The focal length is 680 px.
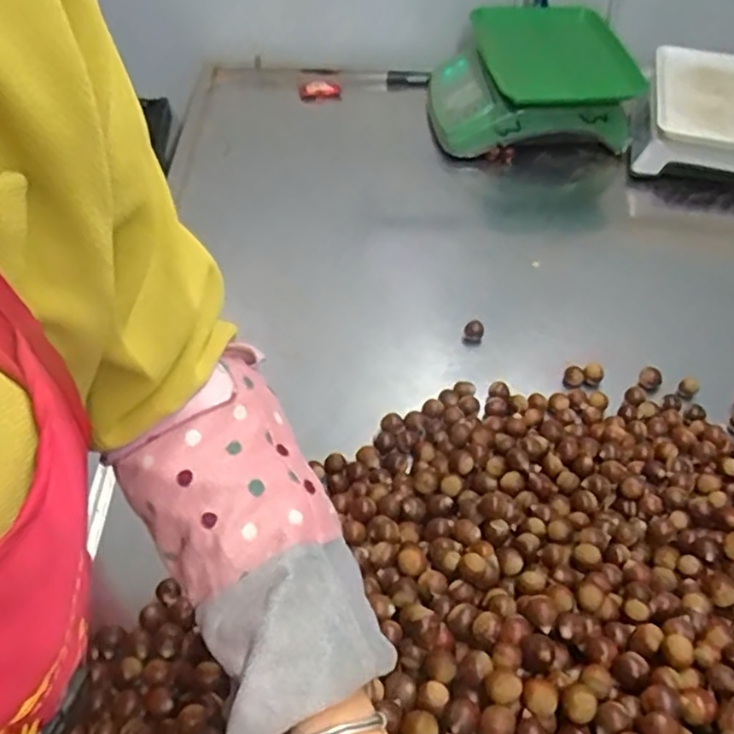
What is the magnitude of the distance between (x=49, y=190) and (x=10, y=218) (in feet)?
0.05

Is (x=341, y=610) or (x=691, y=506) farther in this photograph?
(x=691, y=506)

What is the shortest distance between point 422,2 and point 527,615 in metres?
1.02

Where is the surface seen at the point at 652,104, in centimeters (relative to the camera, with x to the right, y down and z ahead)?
(39.4, -36.1, 92.4)

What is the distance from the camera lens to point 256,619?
1.123 feet

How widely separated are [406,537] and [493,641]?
129 mm

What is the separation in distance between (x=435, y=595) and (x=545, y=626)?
84 millimetres

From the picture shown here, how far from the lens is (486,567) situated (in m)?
0.53

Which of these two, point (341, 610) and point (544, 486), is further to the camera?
point (544, 486)

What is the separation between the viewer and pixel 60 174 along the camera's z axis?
0.24 meters

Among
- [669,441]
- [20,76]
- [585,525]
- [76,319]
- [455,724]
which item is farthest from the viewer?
[669,441]

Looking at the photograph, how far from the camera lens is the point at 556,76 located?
99.9 cm

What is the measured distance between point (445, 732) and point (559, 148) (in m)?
0.84

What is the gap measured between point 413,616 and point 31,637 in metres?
0.29

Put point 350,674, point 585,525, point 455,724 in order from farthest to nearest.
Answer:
point 585,525
point 455,724
point 350,674

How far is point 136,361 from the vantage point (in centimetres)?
33.1

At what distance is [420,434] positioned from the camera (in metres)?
0.67

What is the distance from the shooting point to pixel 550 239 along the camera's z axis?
98.9 centimetres

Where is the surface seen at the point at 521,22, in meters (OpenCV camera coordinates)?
(0.240, -0.533, 1.052)

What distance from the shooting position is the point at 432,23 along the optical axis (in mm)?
1145

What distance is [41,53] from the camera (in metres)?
0.22

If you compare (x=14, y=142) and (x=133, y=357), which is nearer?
(x=14, y=142)

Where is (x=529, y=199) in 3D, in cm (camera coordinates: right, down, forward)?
(24.5, -25.1, 101.1)
